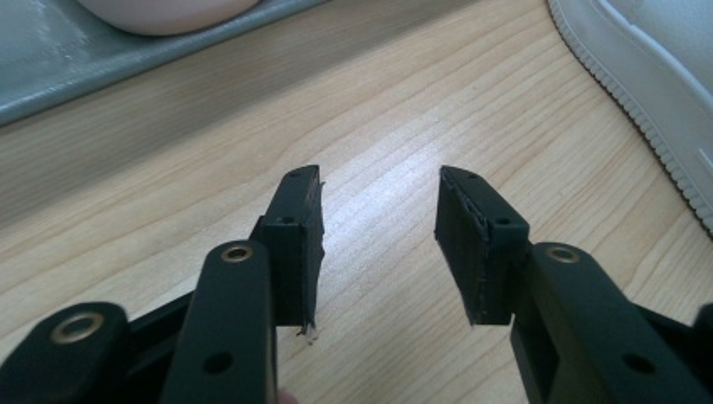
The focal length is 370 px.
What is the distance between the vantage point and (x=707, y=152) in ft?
0.56

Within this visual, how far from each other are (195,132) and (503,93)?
160 mm

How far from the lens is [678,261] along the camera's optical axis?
0.547ft

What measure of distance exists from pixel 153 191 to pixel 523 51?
215mm

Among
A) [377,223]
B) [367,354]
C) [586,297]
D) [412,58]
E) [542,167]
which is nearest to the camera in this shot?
[586,297]

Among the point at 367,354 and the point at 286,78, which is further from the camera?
the point at 286,78

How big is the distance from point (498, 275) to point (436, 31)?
18.1cm

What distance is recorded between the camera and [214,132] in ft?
0.53

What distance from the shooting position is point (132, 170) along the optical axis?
147 mm

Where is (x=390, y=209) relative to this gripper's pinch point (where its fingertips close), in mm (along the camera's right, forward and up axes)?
(5, 45, -1)

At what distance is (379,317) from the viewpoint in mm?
135

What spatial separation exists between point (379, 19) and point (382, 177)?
108 millimetres

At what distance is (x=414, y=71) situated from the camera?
198mm

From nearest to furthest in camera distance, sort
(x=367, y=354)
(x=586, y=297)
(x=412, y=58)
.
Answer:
(x=586, y=297) < (x=367, y=354) < (x=412, y=58)

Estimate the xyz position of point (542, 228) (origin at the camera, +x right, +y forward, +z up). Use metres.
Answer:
(0.084, 0.164, -0.012)

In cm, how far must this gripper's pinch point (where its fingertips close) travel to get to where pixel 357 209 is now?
4.4

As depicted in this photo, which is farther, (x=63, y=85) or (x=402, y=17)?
(x=402, y=17)

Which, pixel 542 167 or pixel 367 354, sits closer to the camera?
pixel 367 354

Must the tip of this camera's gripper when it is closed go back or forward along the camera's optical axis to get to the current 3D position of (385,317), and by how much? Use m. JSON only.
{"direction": "forward", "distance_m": 0.024}

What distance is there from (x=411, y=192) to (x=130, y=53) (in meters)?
0.14

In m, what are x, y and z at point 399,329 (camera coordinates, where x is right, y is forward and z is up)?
(0.016, 0.134, -0.047)

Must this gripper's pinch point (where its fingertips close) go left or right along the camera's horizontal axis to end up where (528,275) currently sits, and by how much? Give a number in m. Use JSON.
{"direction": "right", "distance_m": 0.025}

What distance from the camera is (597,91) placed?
214mm

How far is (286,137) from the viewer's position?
0.543ft

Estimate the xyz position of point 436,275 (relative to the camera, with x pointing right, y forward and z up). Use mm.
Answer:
(32, 146, -29)

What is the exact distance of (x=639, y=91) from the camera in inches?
7.71

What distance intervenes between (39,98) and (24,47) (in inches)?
1.23
